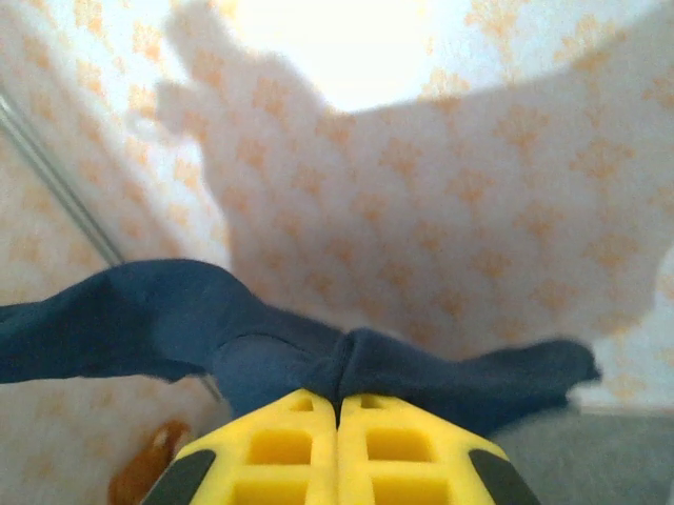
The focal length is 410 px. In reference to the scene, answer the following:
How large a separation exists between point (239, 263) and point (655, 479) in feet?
2.233

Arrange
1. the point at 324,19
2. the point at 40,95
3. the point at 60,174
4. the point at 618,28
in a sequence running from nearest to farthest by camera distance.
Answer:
the point at 618,28, the point at 324,19, the point at 40,95, the point at 60,174

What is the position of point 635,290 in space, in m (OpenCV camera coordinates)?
(0.371, 0.053, 0.514)

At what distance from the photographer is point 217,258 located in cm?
75.9

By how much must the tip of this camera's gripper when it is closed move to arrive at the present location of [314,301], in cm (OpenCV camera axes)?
(-4.8, 5.8, 64.1)

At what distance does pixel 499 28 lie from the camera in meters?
0.400

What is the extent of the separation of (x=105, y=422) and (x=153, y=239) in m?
0.378

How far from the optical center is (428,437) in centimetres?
6.9

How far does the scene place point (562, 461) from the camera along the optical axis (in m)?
0.578

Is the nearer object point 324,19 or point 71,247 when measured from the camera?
point 324,19

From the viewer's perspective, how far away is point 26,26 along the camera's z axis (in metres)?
0.595

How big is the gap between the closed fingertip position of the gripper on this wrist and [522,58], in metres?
0.427

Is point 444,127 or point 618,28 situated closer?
point 618,28

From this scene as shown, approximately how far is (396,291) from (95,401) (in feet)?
2.064

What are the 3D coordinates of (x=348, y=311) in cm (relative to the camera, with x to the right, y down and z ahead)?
(1.2, 11.0, 72.1)

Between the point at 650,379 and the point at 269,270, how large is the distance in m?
0.608

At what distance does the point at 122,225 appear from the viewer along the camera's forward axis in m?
0.802

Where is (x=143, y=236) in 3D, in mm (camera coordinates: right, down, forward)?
(-385, -25, 799)

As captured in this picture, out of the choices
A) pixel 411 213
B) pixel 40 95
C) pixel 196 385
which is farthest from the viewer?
pixel 196 385

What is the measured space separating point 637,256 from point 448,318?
26.6 centimetres

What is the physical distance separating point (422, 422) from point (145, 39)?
62.3 centimetres

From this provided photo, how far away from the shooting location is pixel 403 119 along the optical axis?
1.595 feet

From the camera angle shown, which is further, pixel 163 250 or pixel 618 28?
pixel 163 250

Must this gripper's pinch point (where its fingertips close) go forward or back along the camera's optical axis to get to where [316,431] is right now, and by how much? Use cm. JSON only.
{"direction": "back", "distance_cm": 2.4}

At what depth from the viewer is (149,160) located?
672 millimetres

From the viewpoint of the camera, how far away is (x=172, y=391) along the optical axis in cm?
94.4

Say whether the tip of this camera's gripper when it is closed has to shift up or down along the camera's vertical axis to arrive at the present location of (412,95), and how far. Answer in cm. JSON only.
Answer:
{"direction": "up", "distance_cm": 21.0}
